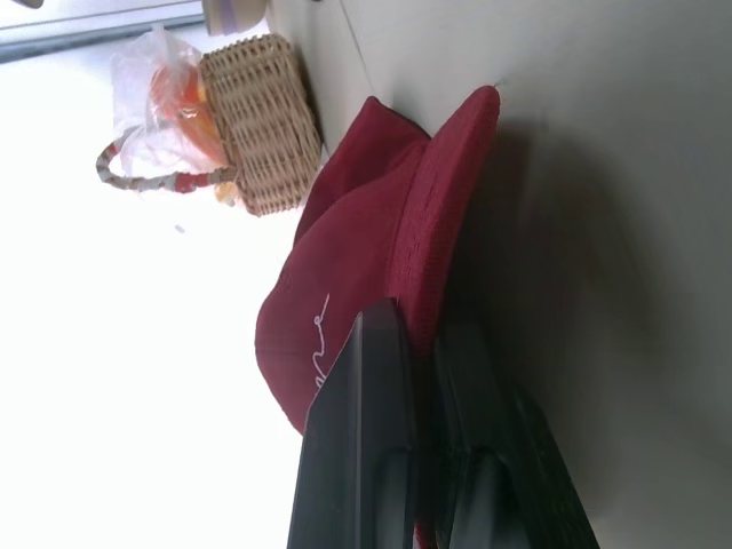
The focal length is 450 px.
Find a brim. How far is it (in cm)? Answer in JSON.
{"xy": [453, 159], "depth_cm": 7.9}
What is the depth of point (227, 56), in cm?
46.7
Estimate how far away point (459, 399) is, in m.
0.06
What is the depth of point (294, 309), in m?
0.18
